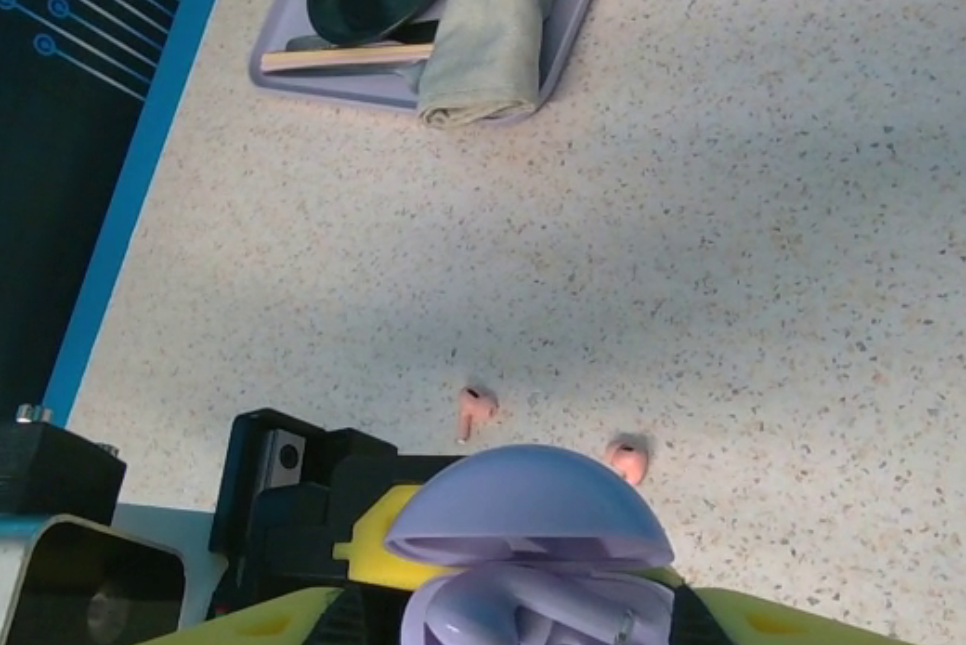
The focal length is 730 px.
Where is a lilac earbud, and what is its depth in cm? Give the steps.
Position in the image: (474, 606)
Opposite edges: (428, 625), (604, 596)
Size in pixels = √((604 - 428)² + (625 - 596)²) = 178 px
True size ≈ 3.0 cm
Distance from the camera = focal length · true size / size in pixels = 730 · 3.0 / 178 = 12.3 cm
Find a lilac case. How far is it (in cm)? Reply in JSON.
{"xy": [545, 508], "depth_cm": 10.9}
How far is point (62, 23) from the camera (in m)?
0.653
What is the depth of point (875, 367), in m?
0.320
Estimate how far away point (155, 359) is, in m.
0.597
